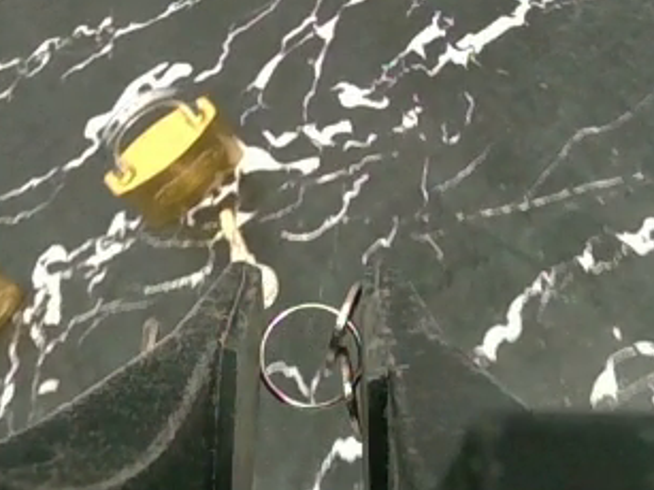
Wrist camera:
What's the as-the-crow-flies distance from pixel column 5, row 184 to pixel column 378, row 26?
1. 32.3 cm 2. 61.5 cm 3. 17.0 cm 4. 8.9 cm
3. 17.0 cm
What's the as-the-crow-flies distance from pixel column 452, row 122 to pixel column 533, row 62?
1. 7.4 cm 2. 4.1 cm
2. 4.1 cm
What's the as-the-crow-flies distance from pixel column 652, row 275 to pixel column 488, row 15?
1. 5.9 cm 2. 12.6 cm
2. 12.6 cm
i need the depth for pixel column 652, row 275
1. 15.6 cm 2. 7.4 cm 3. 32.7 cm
3. 32.7 cm
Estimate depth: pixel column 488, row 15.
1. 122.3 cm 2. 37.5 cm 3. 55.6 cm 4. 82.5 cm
2. 37.5 cm
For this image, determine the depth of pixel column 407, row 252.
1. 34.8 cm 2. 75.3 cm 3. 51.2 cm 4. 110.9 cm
1. 34.8 cm
